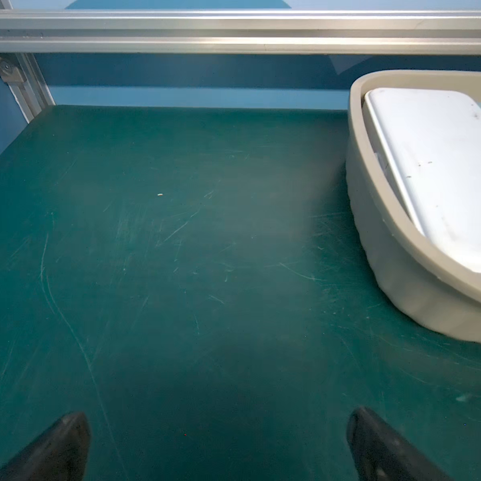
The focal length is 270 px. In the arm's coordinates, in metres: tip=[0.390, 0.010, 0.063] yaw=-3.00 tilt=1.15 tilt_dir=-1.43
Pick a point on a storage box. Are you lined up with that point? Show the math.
Storage box: pixel (381, 259)
Going straight down, the gripper lands at: (222, 430)
Offset right in the picture: about 0.106 m
Offset up in the picture: about 0.087 m
Picture right, in the arm's axes = (cos(yaw), sin(yaw)) = (cos(-3.00), sin(-3.00)) = (-0.990, -0.141)
Picture up, in the arm's axes = (-sin(yaw), cos(yaw)) = (0.141, -0.990)
Move = offset right * picture right + offset up * picture up = 0.106 * (-0.990, -0.141) + 0.087 * (0.141, -0.990) = (-0.093, -0.101) m
Target = tip + move = (0.390, 0.010) + (-0.093, -0.101) = (0.297, -0.091) m
Distance to move = sqrt((-0.093)^2 + (-0.101)^2) = 0.137 m
Lined up (within 0.02 m)? 0.137 >= 0.02, so no
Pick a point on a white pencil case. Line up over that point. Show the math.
White pencil case: pixel (464, 188)
Going straight down, the gripper lands at: (222, 430)
Offset right in the picture: about 0.158 m
Offset up in the picture: about 0.119 m
Picture right, in the arm's axes = (cos(yaw), sin(yaw)) = (cos(-3.00), sin(-3.00)) = (-0.990, -0.141)
Picture up, in the arm's axes = (-sin(yaw), cos(yaw)) = (0.141, -0.990)
Move = offset right * picture right + offset up * picture up = 0.158 * (-0.990, -0.141) + 0.119 * (0.141, -0.990) = (-0.140, -0.140) m
Target = tip + move = (0.390, 0.010) + (-0.140, -0.140) = (0.250, -0.130) m
Distance to move = sqrt((-0.140)^2 + (-0.140)^2) = 0.198 m
Lined up to begin with (within 0.02 m)? 0.198 >= 0.02, so no
